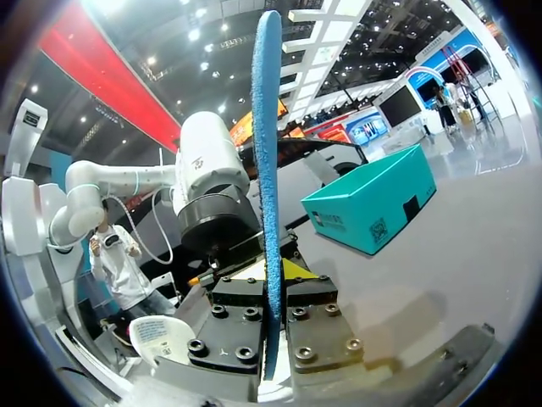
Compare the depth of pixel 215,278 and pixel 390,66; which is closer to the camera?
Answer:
pixel 215,278
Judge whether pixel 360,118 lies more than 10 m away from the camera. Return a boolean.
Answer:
False
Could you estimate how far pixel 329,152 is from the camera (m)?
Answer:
It's about 2.75 m away.
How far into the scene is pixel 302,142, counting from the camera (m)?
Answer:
That's 2.72 m.
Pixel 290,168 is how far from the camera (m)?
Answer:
Maybe 2.67 m.
